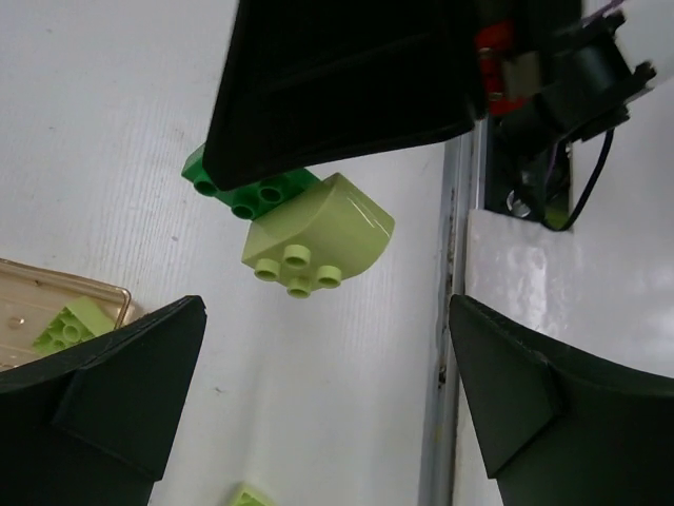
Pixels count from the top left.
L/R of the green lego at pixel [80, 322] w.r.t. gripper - Left
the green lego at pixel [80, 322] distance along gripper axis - 2.3 in
